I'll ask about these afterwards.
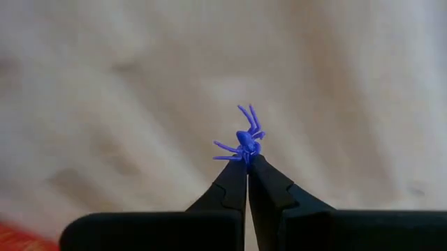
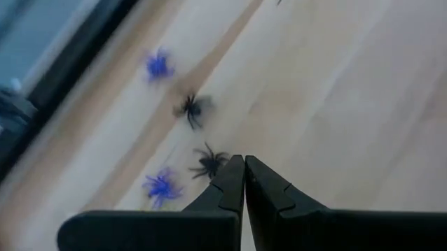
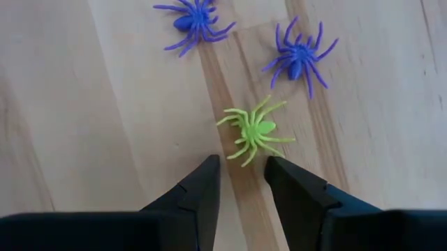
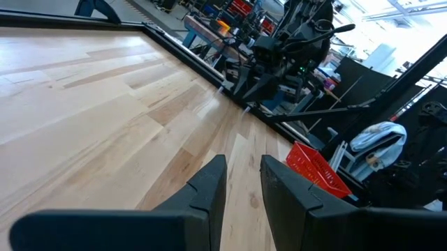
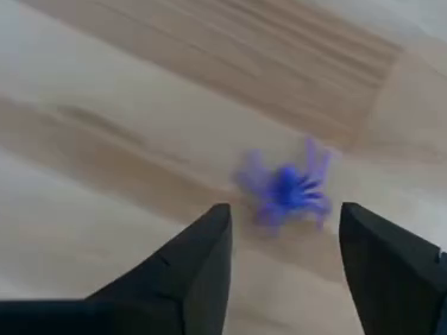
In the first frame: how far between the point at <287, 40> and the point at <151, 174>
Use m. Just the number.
0.171
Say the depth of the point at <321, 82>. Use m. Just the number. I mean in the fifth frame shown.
0.116
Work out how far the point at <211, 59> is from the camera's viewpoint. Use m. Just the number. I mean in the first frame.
0.171
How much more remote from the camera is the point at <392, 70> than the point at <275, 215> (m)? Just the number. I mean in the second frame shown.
0.115
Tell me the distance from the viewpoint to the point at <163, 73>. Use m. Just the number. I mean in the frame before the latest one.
0.562
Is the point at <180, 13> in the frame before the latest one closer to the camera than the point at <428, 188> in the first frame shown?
no
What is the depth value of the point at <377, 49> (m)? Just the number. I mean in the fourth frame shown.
4.264
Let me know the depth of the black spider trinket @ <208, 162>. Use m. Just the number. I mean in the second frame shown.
0.180
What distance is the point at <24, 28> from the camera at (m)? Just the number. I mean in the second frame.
0.204
